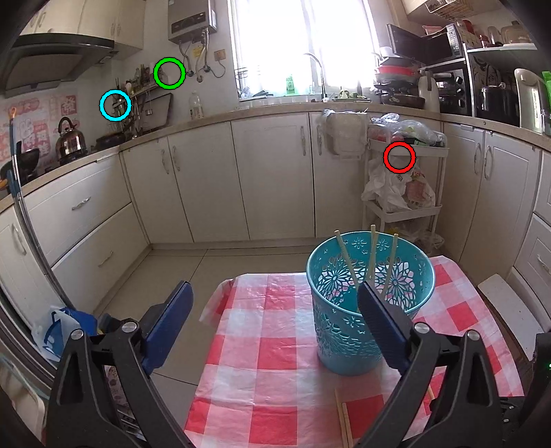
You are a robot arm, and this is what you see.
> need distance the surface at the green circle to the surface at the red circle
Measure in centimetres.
170.9
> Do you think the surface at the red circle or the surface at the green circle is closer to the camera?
surface at the red circle
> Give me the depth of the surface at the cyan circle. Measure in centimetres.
118.8
